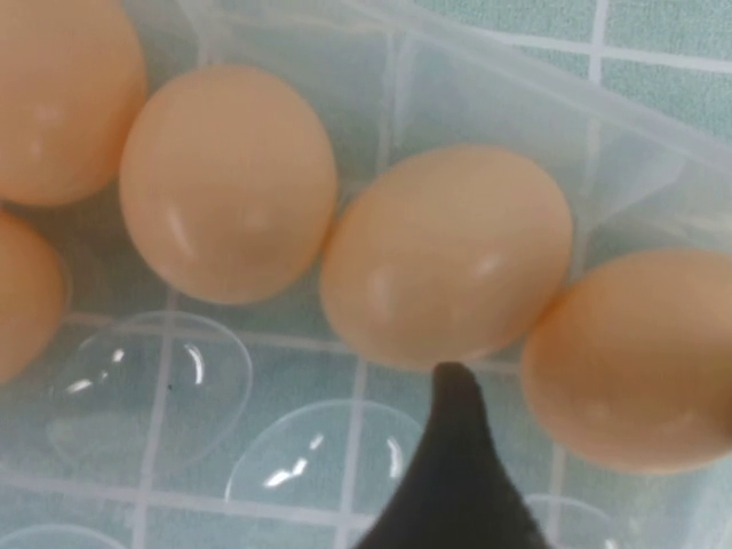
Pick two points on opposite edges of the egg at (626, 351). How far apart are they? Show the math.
Real span ≈ 4.3 cm
Opposite edges: (626, 255), (626, 471)
Apparent span = 471 − 255 = 216 px
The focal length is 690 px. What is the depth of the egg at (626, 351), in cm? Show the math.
Distance = focal length × real span / apparent span = 690 × 4.3 / 216 = 13.7 cm
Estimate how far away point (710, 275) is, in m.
0.134
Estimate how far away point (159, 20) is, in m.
0.177
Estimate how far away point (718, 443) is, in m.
0.127
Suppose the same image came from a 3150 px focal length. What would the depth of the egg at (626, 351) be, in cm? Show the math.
Distance = focal length × real span / apparent span = 3150 × 4.3 / 216 = 62.7 cm
